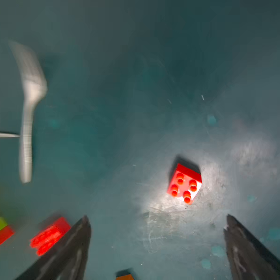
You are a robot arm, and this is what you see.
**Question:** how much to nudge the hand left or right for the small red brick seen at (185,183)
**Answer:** Right: 1.4in

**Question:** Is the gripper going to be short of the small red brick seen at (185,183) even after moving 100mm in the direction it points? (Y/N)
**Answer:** N

